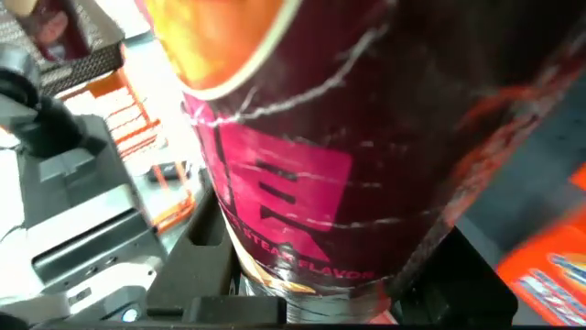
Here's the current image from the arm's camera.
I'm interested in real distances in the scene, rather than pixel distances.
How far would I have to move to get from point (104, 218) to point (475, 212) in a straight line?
around 0.472 metres

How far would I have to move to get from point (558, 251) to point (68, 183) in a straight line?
around 0.585 metres

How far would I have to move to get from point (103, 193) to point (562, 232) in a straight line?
around 0.524 metres

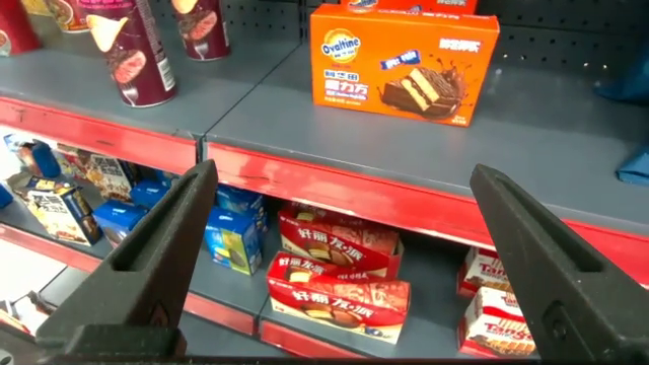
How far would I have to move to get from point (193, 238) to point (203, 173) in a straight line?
around 0.023 metres

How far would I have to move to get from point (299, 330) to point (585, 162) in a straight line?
around 0.494 metres

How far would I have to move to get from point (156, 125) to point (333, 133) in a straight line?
around 0.195 metres

